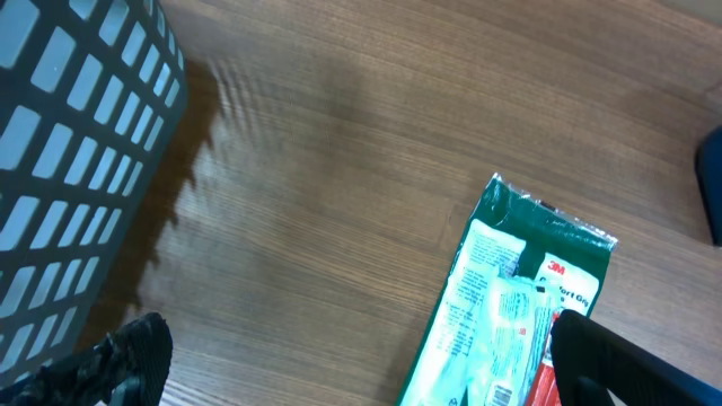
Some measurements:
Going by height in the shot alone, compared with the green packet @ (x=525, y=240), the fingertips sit lower.
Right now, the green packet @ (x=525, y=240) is 271 mm from the gripper tips.
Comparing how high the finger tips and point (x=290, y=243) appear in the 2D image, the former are lower.
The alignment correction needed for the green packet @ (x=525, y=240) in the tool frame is 145 mm right and 100 mm down.
